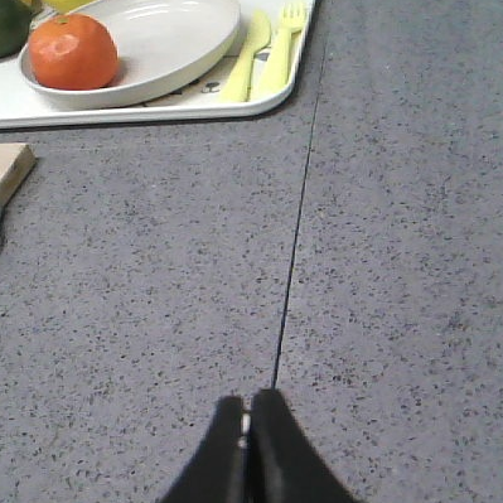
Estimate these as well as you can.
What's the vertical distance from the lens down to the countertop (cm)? 25 centimeters
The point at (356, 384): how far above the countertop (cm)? 0 centimeters
